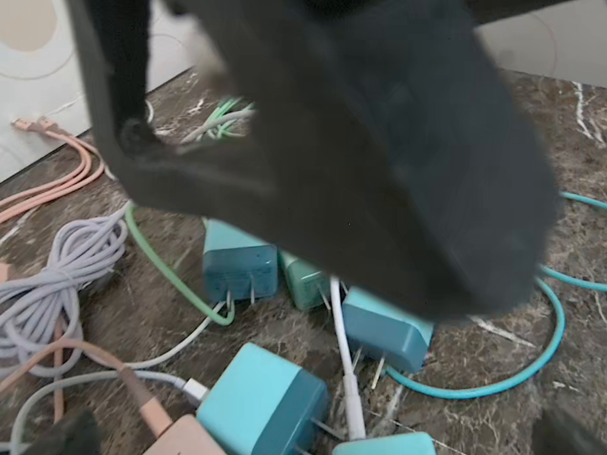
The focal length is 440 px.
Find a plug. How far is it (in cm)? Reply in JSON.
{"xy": [264, 404], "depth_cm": 18.9}
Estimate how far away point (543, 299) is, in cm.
24.7
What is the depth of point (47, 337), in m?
0.239
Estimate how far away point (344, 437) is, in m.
0.200
